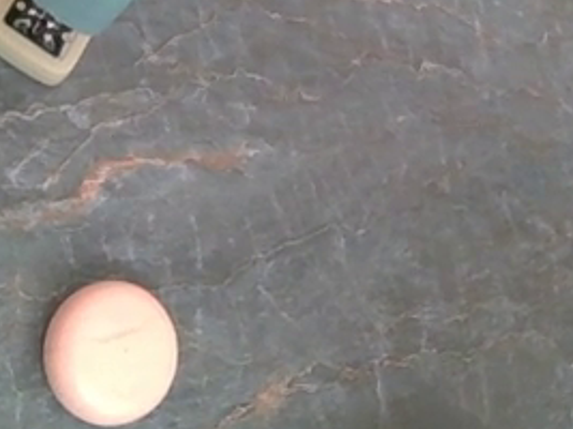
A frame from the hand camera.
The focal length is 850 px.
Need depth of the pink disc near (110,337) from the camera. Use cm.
29.2 cm
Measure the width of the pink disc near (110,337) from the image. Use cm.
4.8 cm
